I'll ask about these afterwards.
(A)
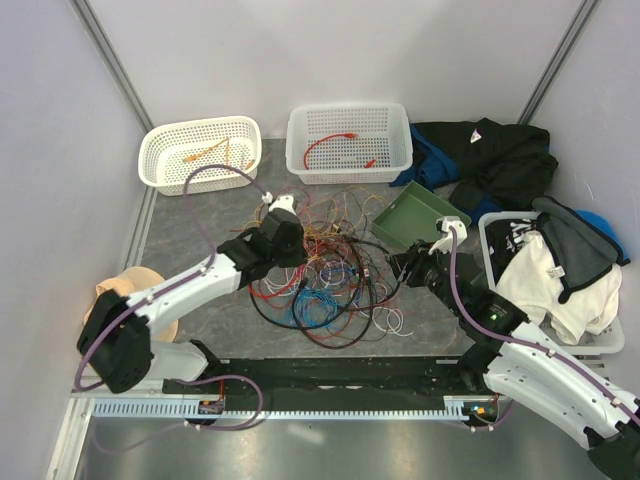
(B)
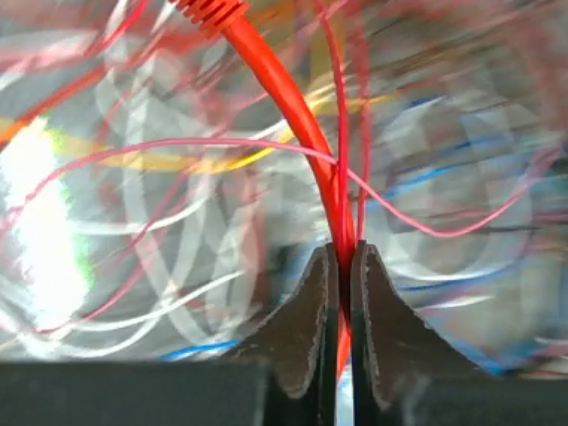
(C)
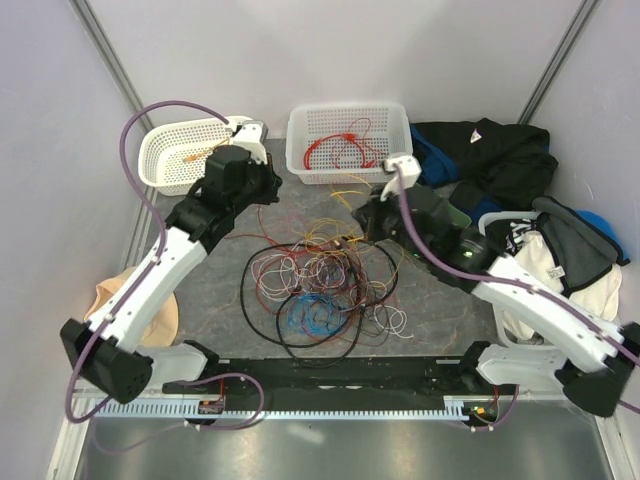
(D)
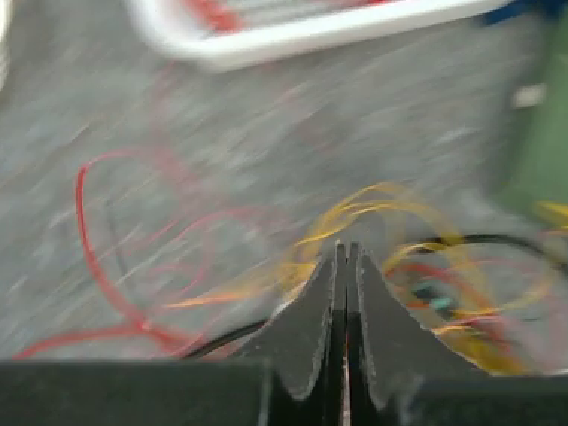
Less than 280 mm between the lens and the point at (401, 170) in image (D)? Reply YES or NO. NO.
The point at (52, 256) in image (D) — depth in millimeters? 432
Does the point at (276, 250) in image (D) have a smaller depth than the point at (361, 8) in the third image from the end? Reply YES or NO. NO.
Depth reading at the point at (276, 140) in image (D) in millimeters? 471
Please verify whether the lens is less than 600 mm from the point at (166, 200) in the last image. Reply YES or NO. YES.
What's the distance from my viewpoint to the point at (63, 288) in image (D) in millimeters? 428
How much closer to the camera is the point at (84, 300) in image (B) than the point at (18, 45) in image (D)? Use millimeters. 227
